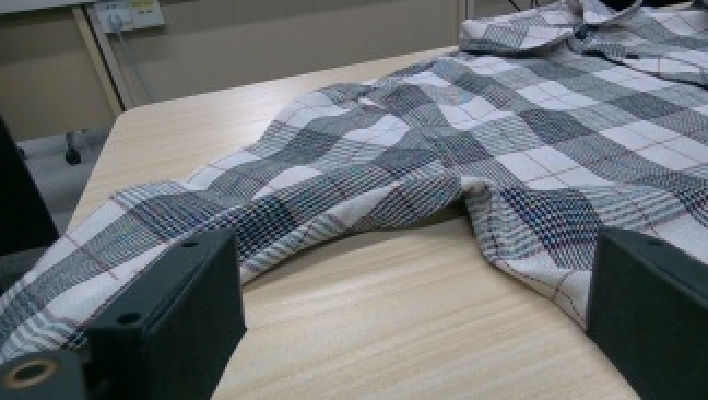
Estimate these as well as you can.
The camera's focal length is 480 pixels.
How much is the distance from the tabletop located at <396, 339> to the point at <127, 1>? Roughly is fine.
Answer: about 152 cm
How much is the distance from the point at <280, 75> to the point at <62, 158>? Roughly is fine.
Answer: about 129 cm
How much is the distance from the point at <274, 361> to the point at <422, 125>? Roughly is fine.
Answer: about 20 cm
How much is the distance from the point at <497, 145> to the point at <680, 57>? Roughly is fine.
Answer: about 23 cm
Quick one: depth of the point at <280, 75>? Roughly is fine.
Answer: about 162 cm
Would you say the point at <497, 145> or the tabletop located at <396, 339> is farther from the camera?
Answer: the point at <497, 145>
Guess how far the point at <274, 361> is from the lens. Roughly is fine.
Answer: about 17 cm
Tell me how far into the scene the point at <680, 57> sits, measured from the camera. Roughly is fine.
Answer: about 38 cm
